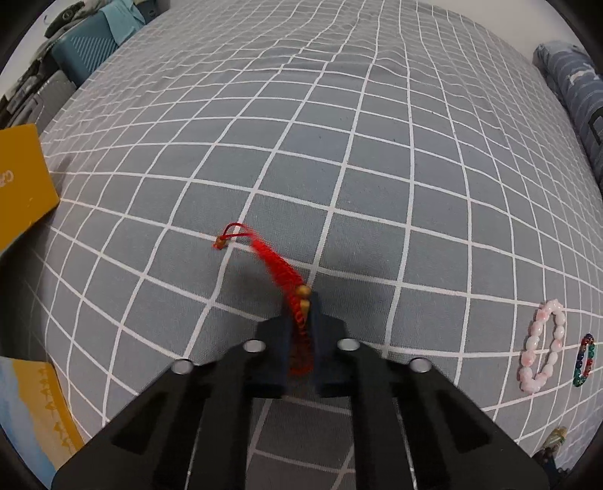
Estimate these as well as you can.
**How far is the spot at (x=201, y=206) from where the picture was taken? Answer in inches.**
5.4 in.

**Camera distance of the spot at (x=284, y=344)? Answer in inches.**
3.2 in.

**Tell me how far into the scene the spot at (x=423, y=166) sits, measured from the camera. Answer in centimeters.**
15.0 cm.

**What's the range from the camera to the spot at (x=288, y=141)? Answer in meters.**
0.159 m.

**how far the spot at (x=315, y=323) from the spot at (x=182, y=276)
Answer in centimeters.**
8.0 cm.

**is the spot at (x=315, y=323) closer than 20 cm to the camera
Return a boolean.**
True

